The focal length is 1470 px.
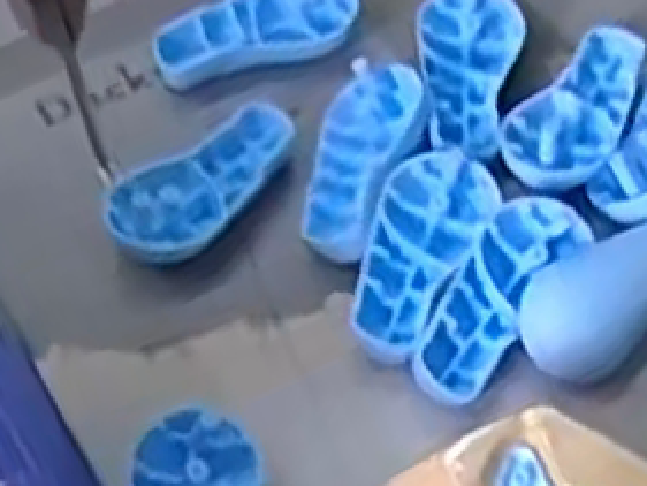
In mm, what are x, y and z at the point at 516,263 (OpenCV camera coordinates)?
(56, 6, 427)

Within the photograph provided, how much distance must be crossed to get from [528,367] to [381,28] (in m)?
0.145

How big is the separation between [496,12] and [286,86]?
74 millimetres

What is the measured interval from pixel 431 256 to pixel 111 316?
96 millimetres

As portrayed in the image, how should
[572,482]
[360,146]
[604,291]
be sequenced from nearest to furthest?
[572,482]
[604,291]
[360,146]

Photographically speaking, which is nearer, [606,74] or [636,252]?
[636,252]

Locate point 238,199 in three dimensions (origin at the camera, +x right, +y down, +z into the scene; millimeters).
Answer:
(-26, -13, 449)

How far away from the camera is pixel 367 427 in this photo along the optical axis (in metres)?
0.422

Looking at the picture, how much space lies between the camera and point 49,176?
1.548 feet

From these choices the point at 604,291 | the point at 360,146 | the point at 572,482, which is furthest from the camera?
the point at 360,146

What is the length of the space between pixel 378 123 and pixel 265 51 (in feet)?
0.164

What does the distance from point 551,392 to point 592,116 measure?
3.87 inches

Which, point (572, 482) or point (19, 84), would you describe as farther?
point (19, 84)

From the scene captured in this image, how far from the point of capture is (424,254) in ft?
1.422

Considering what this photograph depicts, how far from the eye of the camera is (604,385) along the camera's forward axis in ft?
1.356

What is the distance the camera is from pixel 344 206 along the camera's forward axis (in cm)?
44.2

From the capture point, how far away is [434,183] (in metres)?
0.441

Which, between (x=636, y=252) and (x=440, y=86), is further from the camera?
(x=440, y=86)

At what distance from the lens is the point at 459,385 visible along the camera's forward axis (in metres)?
0.408

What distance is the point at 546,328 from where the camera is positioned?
41.3 centimetres

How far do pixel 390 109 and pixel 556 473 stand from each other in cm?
15.6

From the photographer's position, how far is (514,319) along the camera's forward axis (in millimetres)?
416

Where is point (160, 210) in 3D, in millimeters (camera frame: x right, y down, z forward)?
(-49, -10, 440)
